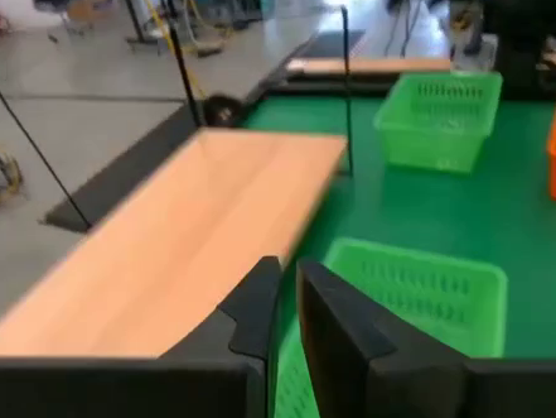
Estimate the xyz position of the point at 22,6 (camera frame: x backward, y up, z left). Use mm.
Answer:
(-5140, 2673, 3388)

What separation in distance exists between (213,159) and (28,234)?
6.971ft

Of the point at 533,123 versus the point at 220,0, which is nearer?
the point at 533,123

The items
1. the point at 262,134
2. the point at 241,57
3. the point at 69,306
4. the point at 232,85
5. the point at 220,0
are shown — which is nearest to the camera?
the point at 69,306

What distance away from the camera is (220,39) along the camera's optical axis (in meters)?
4.393

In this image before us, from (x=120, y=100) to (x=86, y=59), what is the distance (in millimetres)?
1784

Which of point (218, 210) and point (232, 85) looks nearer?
point (218, 210)

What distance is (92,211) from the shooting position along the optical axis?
2213mm

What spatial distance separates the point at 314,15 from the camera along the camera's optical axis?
4.480m

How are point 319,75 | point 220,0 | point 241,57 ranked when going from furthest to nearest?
point 220,0
point 241,57
point 319,75

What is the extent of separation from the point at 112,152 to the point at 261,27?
2631 millimetres

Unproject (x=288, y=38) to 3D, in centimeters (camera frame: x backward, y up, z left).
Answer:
(-402.9, 167.7, -9.3)

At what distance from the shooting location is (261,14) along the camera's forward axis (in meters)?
4.657

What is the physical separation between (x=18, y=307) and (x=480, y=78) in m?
0.552

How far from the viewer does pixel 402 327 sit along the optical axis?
69 millimetres

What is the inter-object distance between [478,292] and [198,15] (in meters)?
5.203

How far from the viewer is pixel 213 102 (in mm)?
653

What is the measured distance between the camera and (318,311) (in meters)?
0.085

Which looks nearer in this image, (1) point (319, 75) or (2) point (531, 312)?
(2) point (531, 312)

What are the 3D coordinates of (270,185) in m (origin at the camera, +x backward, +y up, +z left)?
(-0.407, 0.024, 0.008)

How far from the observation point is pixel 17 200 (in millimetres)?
2448

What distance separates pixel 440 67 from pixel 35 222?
89.64 inches

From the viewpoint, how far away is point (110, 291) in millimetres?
319
